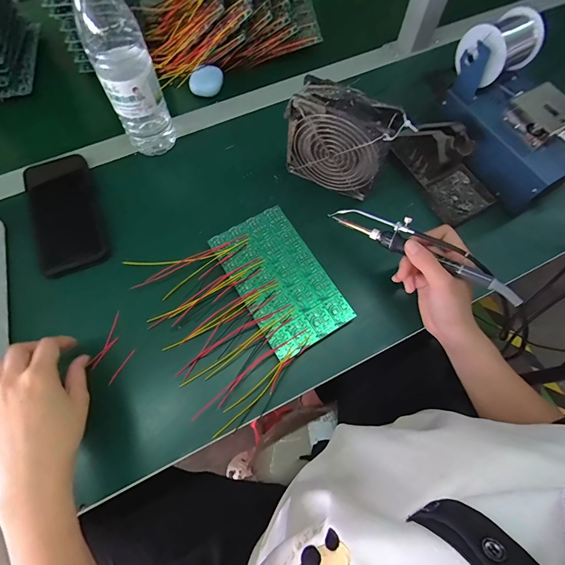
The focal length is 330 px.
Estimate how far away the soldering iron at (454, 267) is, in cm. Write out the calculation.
Edges: (329, 215), (522, 303)
True size across the line of sight ≈ 22.5 cm
Size in pixels = sqrt((522 - 329)^2 + (303 - 215)^2) = 212 px
Distance from the camera = focal length * true size / size in pixels = 330 * 22.5 / 212 = 35.0 cm
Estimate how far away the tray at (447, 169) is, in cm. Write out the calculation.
Edges: (419, 125), (476, 214)
True size across the line of sight ≈ 13.9 cm
Size in pixels = sqrt((476 - 419)^2 + (214 - 125)^2) = 106 px
Distance from the camera = focal length * true size / size in pixels = 330 * 13.9 / 106 = 43.3 cm
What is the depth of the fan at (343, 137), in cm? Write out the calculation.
Edges: (303, 81), (416, 130)
True size across the line of sight ≈ 15.2 cm
Size in pixels = sqrt((416 - 303)^2 + (130 - 81)^2) = 123 px
Distance from the camera = focal length * true size / size in pixels = 330 * 15.2 / 123 = 40.8 cm
